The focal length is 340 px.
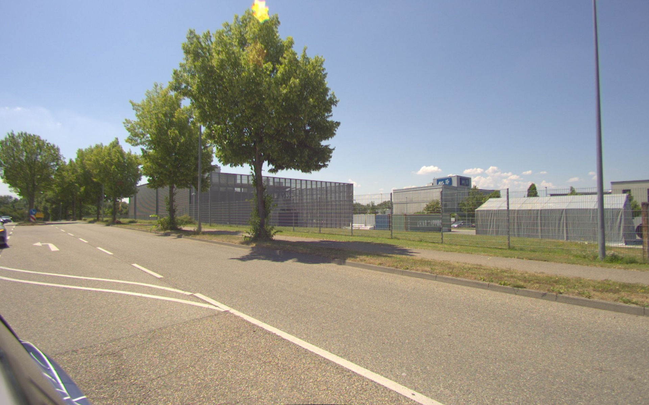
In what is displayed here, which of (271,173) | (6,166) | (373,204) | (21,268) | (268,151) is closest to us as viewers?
(21,268)

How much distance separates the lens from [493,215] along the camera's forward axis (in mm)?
35287

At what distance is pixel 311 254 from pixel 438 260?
138 inches

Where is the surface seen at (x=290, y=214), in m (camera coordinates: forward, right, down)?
(21.35, -1.82, 0.78)

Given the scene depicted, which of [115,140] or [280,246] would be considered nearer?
[280,246]

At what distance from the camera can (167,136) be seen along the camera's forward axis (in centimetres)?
2000

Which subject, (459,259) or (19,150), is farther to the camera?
(19,150)

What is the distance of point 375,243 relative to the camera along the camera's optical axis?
13.9 metres

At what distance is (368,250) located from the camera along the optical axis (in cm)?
1146

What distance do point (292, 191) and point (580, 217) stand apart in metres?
41.8

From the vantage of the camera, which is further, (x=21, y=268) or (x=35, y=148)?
(x=35, y=148)

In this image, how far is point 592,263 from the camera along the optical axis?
8.52 m

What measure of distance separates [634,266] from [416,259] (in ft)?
16.8

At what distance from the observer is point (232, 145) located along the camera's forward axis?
13534 millimetres

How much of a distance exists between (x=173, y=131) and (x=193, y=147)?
1.52 metres

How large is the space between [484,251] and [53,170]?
49444 millimetres

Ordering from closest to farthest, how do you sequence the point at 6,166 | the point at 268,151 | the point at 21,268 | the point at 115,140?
the point at 21,268
the point at 268,151
the point at 115,140
the point at 6,166

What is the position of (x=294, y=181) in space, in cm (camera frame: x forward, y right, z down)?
(6129, -457, -348)

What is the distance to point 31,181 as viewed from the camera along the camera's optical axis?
42.2 meters

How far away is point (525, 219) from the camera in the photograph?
108 ft

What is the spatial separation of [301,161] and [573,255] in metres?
8.97

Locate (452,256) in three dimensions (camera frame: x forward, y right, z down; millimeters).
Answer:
(10025, 3961, 1595)

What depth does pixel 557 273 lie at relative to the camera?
23.8 ft
